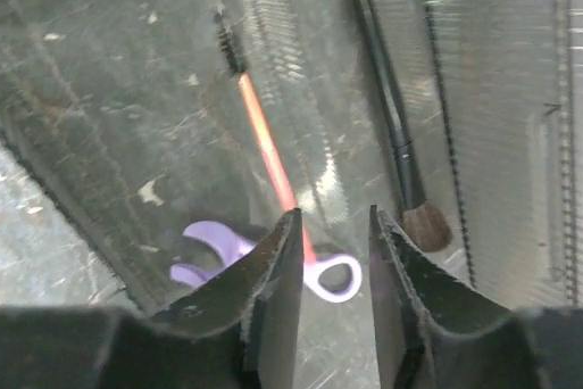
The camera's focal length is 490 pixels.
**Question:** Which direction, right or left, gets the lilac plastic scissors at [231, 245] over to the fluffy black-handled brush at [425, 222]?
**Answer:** Right

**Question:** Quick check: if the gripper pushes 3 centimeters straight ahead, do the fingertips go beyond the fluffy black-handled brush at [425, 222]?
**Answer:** No

